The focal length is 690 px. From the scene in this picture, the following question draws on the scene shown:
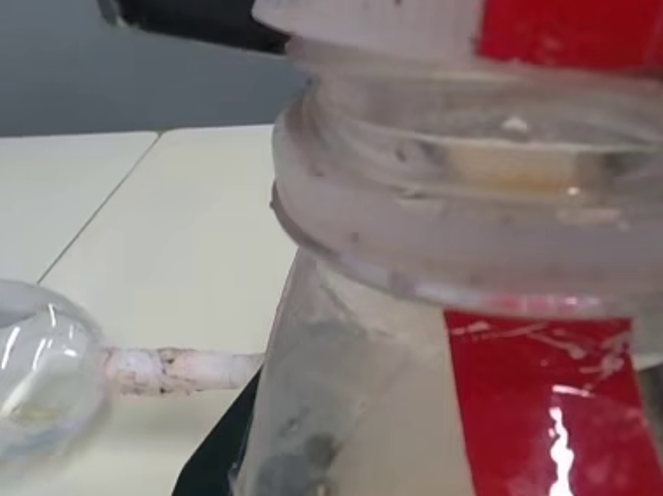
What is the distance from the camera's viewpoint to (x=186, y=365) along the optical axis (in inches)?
9.88

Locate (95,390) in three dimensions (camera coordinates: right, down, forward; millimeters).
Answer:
(-85, 52, 259)

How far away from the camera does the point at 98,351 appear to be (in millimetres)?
261

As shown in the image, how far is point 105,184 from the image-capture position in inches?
19.61

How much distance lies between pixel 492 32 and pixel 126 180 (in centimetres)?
46.8

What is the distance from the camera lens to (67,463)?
0.265 meters

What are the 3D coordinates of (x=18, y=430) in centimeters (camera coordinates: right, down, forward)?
(-10.9, 6.4, 25.0)

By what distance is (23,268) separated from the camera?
403 millimetres

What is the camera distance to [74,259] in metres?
0.405

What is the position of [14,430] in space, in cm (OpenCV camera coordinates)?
(-10.9, 6.4, 24.9)

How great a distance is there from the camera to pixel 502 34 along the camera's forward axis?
0.200 ft

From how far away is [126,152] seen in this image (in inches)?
21.72

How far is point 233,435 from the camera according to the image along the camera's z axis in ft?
0.242
